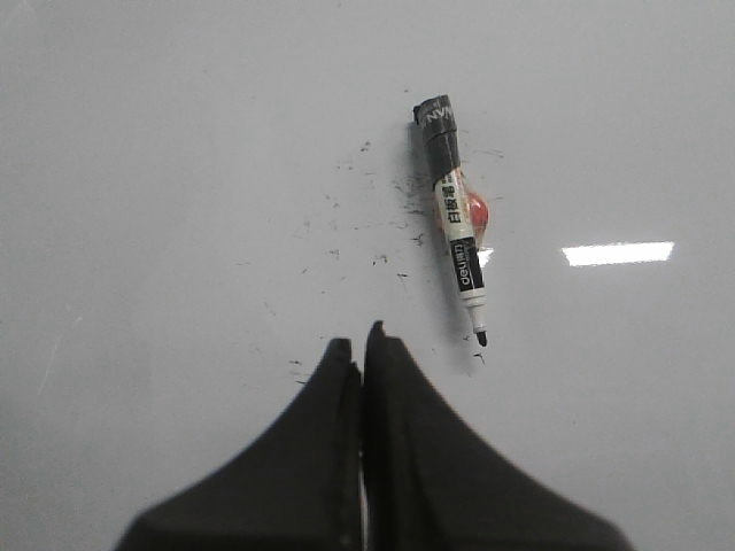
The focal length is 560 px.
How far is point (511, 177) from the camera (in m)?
0.327
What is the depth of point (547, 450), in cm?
31.0
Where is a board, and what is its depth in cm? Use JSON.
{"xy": [172, 173], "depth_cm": 35.1}
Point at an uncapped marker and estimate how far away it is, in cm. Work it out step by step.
Location: (458, 234)
Edges: (442, 225), (471, 218)
Span in the image = sqrt((471 - 442)**2 + (225 - 218)**2) = 30 px
True span ~ 1.6 cm
Distance = focal length * true span / span in the image = 560 * 1.6 / 30 = 29.9 cm
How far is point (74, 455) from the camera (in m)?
0.338
